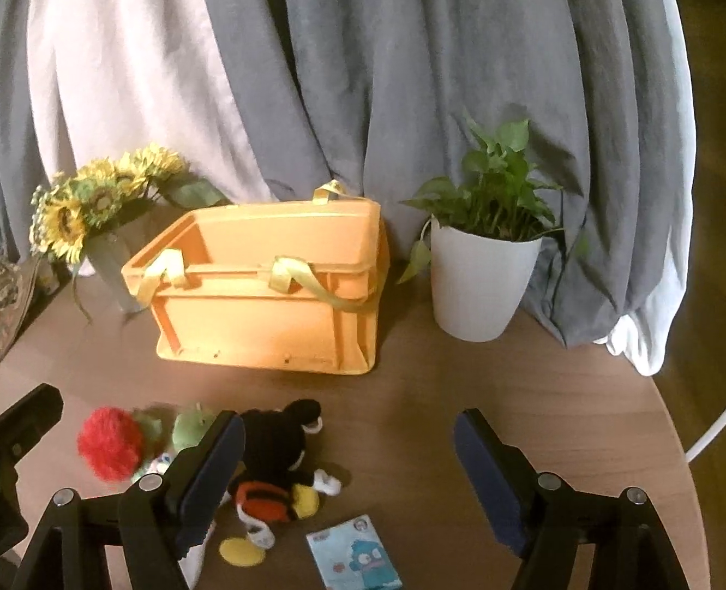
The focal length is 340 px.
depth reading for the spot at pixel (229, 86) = 0.47 metres
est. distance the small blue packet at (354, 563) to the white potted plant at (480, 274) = 0.31 metres
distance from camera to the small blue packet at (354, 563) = 0.18 metres
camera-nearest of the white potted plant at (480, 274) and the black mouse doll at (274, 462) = The black mouse doll
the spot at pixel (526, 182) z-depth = 0.29 metres
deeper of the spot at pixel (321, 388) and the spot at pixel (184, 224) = The spot at pixel (184, 224)
